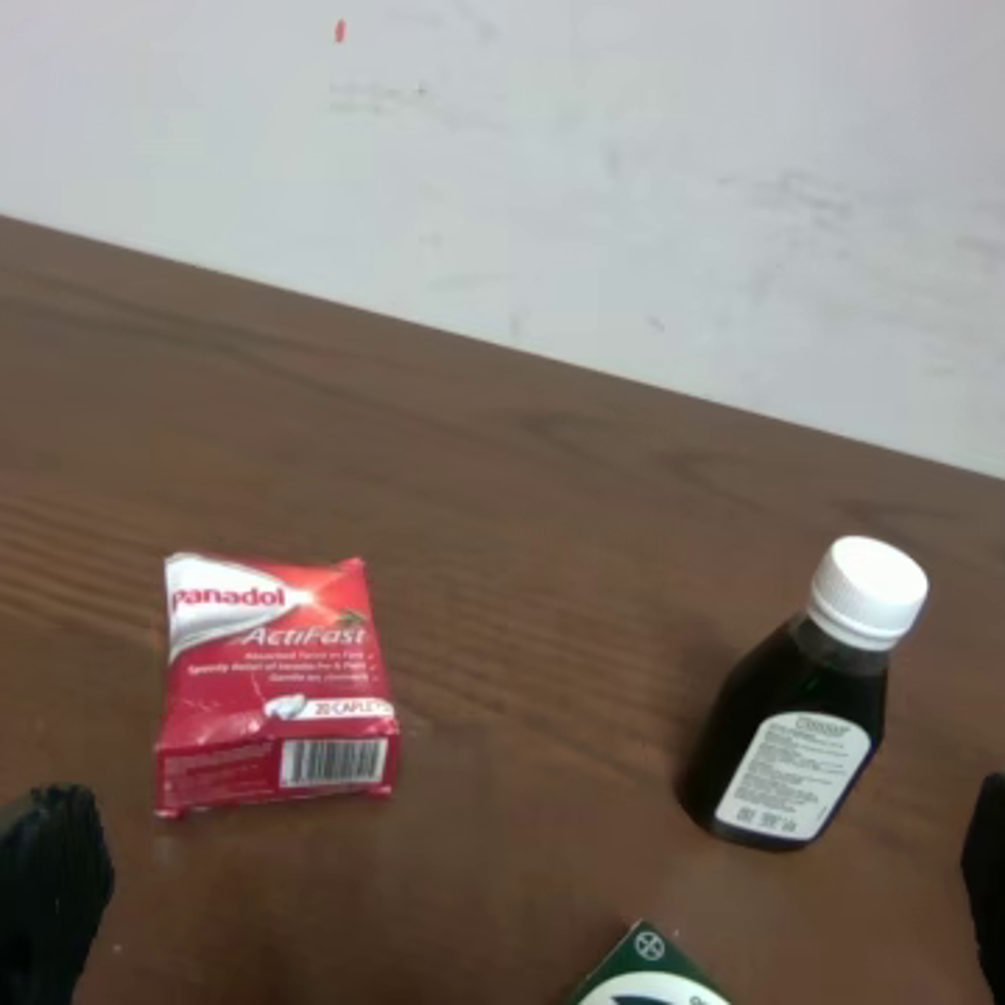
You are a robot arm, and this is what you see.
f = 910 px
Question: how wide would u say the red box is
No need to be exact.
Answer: roughly 66 millimeters

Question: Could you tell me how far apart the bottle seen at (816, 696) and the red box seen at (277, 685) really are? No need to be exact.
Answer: roughly 162 millimeters

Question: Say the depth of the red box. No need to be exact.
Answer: roughly 273 millimeters

